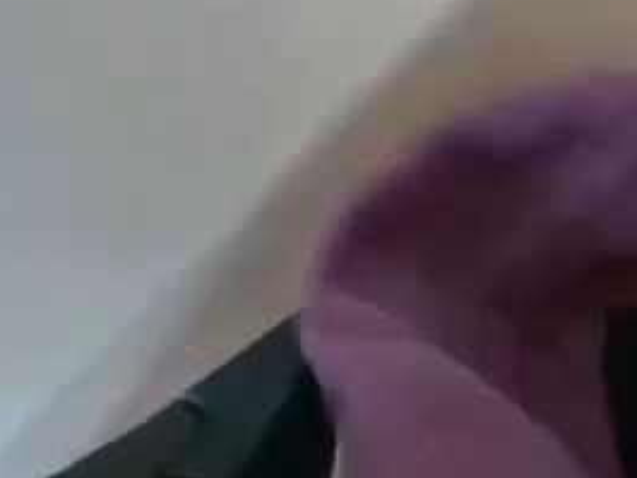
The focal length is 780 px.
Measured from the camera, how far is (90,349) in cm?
12.3

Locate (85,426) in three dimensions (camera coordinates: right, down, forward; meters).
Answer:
(-0.035, 0.029, 0.126)

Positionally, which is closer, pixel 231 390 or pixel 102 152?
pixel 231 390

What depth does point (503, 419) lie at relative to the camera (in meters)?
0.096

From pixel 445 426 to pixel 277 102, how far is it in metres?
0.052

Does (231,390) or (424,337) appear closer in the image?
(231,390)

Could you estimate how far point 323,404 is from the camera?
88 millimetres

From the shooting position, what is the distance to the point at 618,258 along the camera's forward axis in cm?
10.1

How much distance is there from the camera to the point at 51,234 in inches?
4.64

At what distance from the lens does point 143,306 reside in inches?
4.78

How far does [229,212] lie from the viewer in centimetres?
11.8

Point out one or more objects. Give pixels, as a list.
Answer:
- hat (465, 368)

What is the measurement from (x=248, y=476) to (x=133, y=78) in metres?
0.067

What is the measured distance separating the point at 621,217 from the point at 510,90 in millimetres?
27

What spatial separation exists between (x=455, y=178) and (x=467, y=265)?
1.2 centimetres

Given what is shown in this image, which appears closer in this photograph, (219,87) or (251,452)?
(251,452)

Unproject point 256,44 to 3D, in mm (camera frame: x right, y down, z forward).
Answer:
(-9, -28, 112)

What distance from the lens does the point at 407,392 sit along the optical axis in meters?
0.094
